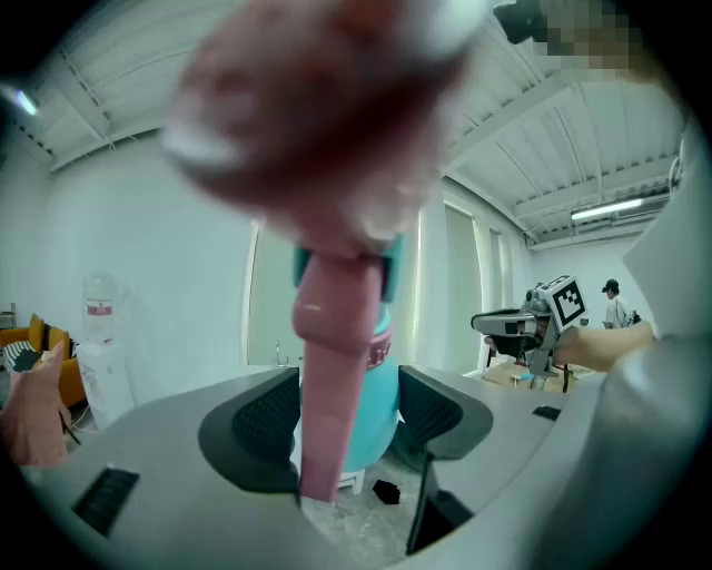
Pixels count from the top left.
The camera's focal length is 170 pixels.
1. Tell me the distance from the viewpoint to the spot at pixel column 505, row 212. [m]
2.00 m
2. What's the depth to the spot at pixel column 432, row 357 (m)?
1.48 m
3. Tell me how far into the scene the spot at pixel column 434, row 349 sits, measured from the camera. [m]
1.50 m
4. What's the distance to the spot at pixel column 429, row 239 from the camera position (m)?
1.58 m
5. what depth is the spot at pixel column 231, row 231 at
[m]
0.94 m
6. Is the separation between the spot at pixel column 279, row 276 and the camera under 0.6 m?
no
